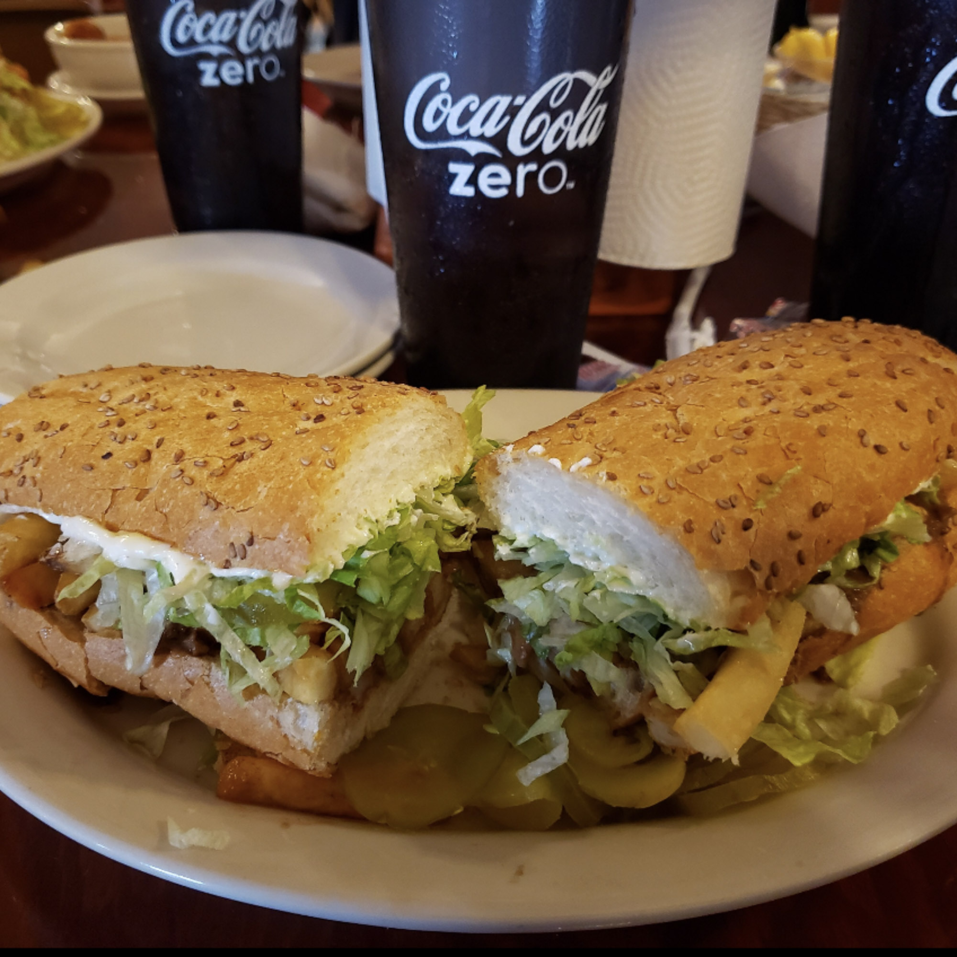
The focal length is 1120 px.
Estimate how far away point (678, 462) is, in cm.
32.6
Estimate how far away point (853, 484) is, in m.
0.34
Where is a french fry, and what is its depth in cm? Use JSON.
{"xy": [741, 690], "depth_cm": 31.5}
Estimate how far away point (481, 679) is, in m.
0.36
